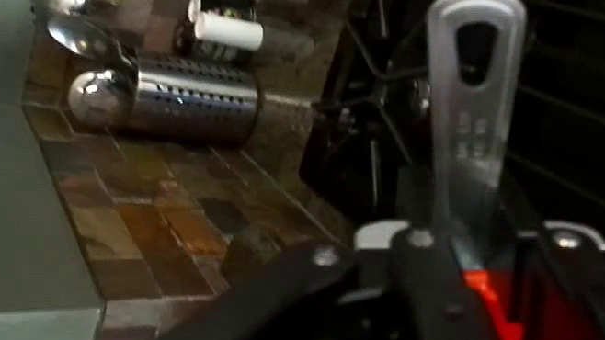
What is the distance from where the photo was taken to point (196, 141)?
3.235 ft

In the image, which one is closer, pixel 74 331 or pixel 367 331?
pixel 367 331

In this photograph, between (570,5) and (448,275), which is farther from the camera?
(570,5)

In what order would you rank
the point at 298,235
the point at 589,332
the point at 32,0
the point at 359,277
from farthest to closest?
the point at 32,0 > the point at 298,235 > the point at 359,277 > the point at 589,332

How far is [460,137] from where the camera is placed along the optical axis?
0.516 feet

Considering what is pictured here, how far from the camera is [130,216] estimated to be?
0.710 metres

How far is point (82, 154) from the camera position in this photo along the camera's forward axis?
836 millimetres

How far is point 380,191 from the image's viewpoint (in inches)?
26.07

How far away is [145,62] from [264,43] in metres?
0.180

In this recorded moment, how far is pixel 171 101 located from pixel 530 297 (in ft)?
2.718

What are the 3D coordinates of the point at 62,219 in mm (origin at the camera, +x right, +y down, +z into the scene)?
(-235, 48, 673)

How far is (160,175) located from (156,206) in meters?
0.093

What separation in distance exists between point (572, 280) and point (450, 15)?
0.065m

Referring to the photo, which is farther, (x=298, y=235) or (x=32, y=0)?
(x=32, y=0)

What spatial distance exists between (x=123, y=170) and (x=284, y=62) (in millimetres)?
268

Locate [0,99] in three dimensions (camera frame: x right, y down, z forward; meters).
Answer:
(-0.411, -0.097, 0.934)

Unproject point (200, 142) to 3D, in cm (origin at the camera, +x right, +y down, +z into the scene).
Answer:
(-14.7, -4.0, 98.6)

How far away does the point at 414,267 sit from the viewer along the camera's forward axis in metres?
0.117

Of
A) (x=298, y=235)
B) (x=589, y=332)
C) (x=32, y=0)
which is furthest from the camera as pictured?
(x=32, y=0)

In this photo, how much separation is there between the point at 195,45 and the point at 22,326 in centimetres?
54.3

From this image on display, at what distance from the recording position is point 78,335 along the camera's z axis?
542mm

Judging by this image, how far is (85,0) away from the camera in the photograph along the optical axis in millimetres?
874

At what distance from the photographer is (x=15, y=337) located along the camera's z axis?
0.519 meters
